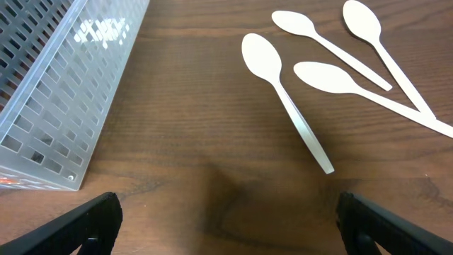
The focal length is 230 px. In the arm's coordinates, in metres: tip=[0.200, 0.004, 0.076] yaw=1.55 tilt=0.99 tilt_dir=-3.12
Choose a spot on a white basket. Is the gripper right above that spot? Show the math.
White basket: at (68, 37)
Spot straight below the gripper: (232, 236)
Offset right in the image: about -0.123 m
Offset up in the image: about 0.130 m
Image right, in the arm's axes = (cos(yaw), sin(yaw)) = (cos(1.55), sin(1.55)) = (0.021, 1.000)
Image up, in the arm's axes = (-sin(yaw), cos(yaw)) = (-1.000, 0.021)
Move = offset right * image right + offset up * image up = -0.123 * (0.021, 1.000) + 0.130 * (-1.000, 0.021) = (-0.133, -0.120) m
New position = tip + move = (0.200, 0.004) + (-0.133, -0.120) = (0.067, -0.116) m
Length of the move = sqrt((-0.133)^2 + (-0.120)^2) = 0.179 m
Lined up (within 0.02 m)? 0.179 >= 0.02, so no
